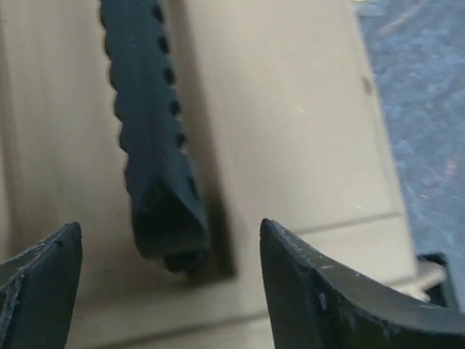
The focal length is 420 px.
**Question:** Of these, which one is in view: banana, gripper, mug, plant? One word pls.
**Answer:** Gripper

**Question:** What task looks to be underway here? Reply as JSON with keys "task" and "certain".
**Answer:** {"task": "moving the gripper near a dark scalloped-edge piece on a beige surface, possibly to grasp it", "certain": false}

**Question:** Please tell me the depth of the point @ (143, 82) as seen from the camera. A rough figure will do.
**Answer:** 0.12 metres

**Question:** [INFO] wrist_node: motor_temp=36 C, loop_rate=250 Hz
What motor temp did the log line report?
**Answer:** The log line reported a motor temp of 36 C.

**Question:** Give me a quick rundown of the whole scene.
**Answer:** A close, slightly blurry view of a beige surface with a long dark piece with scalloped edges lying along a groove in it. Two dark gripper fingers come in from the bottom corners. A mottled blue-grey surface shows at the right.

